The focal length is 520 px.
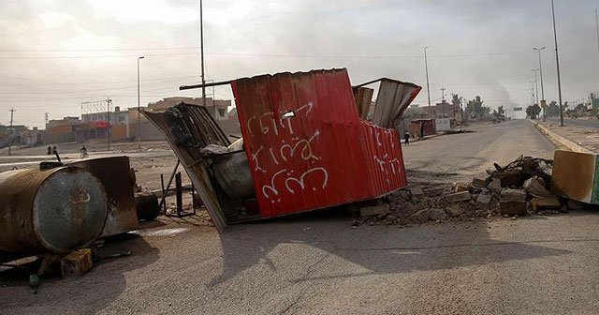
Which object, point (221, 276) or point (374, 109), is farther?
point (374, 109)

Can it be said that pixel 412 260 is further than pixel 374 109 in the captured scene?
No

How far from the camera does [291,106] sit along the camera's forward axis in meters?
9.45

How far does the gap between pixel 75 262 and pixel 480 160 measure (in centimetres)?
1745

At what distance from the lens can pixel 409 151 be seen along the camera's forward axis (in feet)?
102

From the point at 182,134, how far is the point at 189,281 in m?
4.89

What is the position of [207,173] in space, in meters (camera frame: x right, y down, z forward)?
(-1.81, 0.32, 10.18)

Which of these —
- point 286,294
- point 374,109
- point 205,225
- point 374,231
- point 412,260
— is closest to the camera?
point 286,294

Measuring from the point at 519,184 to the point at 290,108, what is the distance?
4.69 metres

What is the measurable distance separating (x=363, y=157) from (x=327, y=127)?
864 millimetres

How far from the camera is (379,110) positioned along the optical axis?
39.1ft

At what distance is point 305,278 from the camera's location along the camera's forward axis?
18.8 ft

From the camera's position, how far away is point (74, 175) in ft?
22.6

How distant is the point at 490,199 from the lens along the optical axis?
9.30 meters

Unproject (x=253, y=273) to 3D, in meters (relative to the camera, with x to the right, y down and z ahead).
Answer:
(-0.55, 1.37, 6.14)

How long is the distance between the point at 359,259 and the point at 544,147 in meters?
23.8

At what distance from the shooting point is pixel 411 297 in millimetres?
4820

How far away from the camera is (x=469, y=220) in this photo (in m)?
8.56

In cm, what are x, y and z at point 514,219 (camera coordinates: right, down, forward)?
(346, 100, 838)

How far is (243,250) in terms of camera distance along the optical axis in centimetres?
743

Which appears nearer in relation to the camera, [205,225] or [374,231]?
[374,231]

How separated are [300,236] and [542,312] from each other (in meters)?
4.41

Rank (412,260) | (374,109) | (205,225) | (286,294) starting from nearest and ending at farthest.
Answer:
(286,294) < (412,260) < (205,225) < (374,109)
